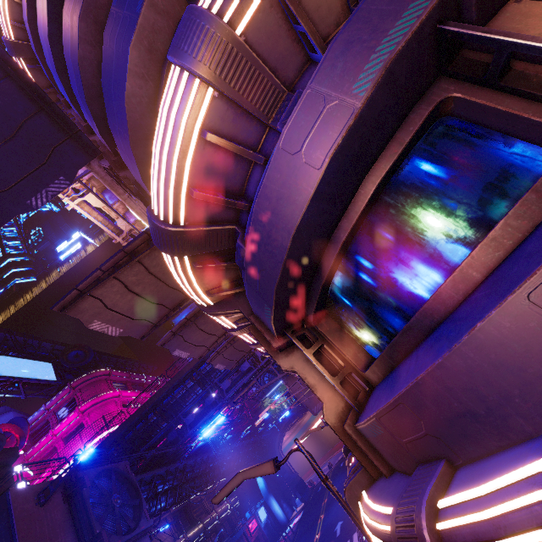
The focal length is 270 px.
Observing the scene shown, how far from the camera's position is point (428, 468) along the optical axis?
2.40 metres

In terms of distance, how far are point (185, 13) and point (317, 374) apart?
5102 mm

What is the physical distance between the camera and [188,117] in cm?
315

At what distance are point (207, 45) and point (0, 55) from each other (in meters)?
7.17

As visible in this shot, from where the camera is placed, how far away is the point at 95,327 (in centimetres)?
912

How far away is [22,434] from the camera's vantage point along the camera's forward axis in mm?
35625

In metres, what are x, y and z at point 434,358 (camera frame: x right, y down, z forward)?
(1.31, 0.70, 2.16)

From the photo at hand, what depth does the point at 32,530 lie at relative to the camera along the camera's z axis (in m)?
12.4

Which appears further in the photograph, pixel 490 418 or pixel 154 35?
pixel 154 35

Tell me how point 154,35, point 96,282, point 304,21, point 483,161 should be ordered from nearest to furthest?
point 483,161 < point 304,21 < point 154,35 < point 96,282

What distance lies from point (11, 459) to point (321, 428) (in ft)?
69.2

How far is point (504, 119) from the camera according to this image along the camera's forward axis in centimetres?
227

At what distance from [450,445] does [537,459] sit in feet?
2.39

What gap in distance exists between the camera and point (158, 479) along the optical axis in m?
23.8

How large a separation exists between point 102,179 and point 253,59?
31.5ft

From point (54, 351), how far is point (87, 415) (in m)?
16.4

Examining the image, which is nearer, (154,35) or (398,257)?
(398,257)

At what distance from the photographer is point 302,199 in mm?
2697

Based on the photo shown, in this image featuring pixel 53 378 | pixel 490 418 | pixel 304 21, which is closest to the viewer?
pixel 490 418

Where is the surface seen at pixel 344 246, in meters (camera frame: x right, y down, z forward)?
(0.85, -0.28, 3.14)

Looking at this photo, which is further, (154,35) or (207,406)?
(207,406)

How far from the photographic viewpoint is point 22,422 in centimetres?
3700

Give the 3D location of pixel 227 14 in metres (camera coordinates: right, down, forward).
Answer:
(-0.45, -2.63, 2.78)
